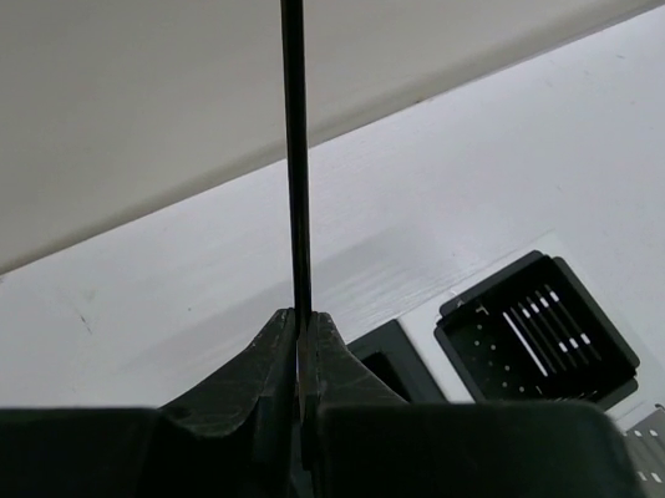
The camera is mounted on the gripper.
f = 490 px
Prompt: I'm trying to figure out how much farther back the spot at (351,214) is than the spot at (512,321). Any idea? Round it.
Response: about 8 centimeters

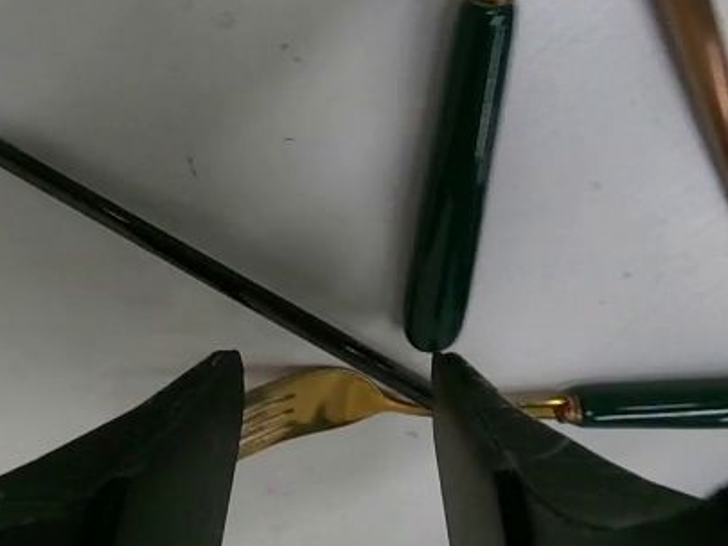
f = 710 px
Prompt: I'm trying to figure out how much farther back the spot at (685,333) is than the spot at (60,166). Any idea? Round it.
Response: about 5 centimeters

